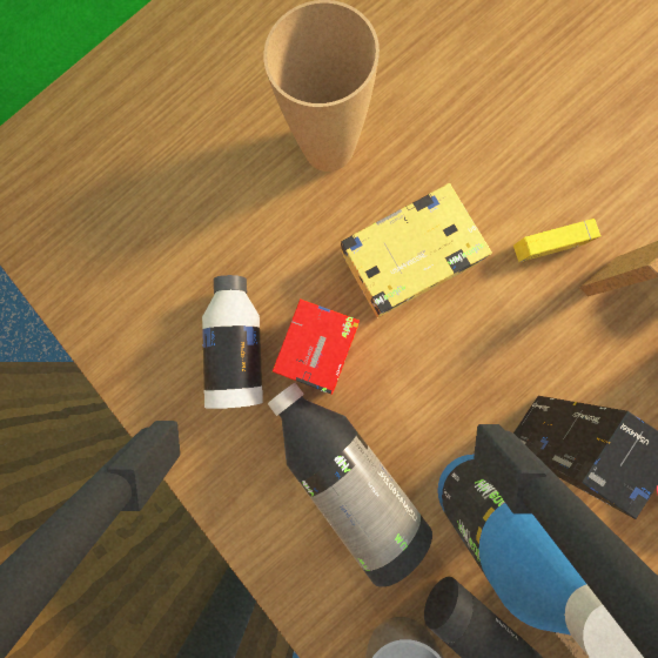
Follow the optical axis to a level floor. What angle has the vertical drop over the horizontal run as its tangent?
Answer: ~84°.
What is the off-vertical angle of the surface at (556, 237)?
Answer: ~90°.
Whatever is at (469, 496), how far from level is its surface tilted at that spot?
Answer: ~90°.
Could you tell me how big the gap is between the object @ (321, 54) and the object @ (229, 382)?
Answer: ~12.8 cm.
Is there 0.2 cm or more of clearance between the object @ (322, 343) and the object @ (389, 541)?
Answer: Yep.
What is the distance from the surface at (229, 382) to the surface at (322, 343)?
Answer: ~8.5 cm.
